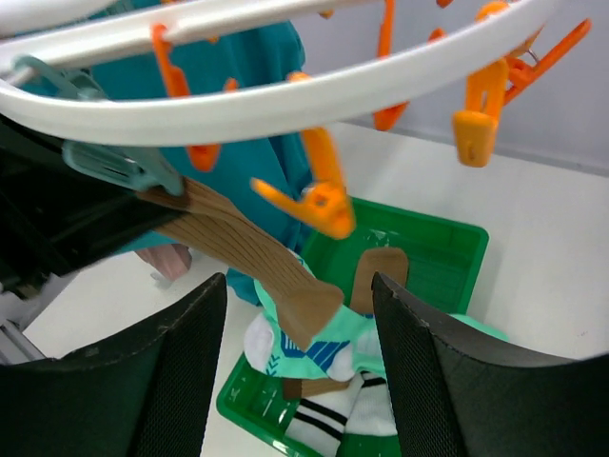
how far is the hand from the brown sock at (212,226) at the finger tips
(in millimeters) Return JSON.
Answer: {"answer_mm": 102}
